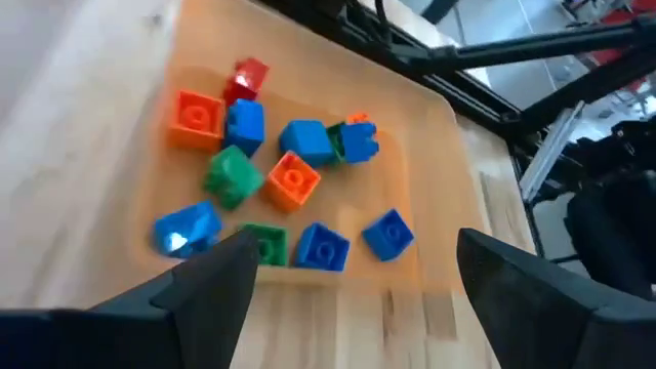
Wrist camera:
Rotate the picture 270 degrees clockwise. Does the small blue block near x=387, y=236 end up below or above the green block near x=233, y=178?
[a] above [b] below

a

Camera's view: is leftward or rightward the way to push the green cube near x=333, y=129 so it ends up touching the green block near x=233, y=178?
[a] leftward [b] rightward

a

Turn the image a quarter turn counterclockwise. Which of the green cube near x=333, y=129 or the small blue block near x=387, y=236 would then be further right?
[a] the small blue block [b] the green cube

a

